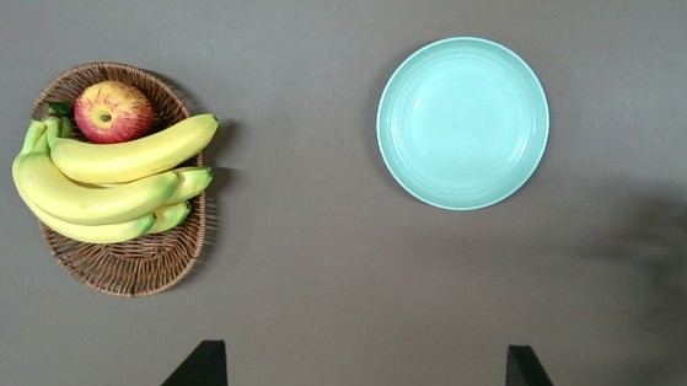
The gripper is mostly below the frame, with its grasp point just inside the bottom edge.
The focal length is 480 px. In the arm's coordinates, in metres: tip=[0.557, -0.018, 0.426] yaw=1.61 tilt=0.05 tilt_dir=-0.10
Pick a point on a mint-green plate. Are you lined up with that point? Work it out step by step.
Mint-green plate: pixel (462, 123)
Spot straight below the gripper: (391, 195)
Gap right in the picture: about 0.086 m
Gap up in the picture: about 0.087 m
Picture right, in the arm's axes = (cos(yaw), sin(yaw)) = (cos(1.61), sin(1.61)) = (-0.039, 0.999)
Picture up, in the arm's axes = (-sin(yaw), cos(yaw)) = (-0.999, -0.039)
Move = gap right * picture right + gap up * picture up = 0.086 * (-0.039, 0.999) + 0.087 * (-0.999, -0.039) = (-0.090, 0.083) m
New position = tip + move = (0.557, -0.018) + (-0.090, 0.083) = (0.467, 0.065) m
Distance to move = sqrt((-0.090)^2 + 0.083^2) = 0.122 m
Lined up (within 0.02 m)? 0.122 >= 0.02, so no
